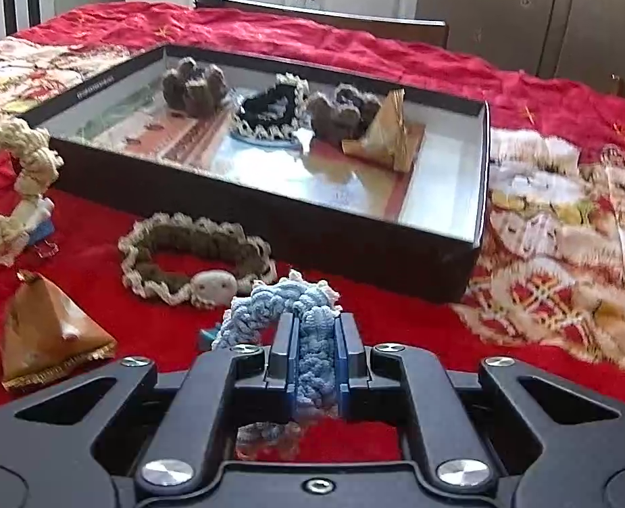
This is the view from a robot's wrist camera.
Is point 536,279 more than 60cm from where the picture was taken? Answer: no
